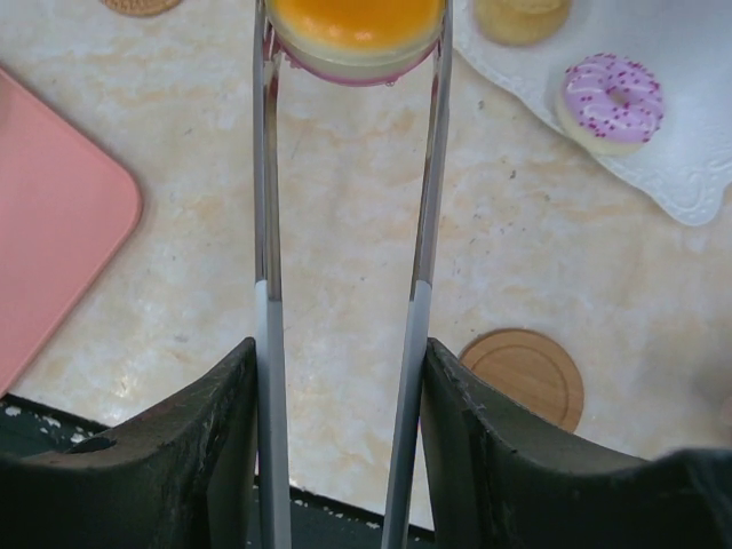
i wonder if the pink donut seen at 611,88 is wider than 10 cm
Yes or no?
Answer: No.
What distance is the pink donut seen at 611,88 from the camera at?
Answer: ~315 mm.
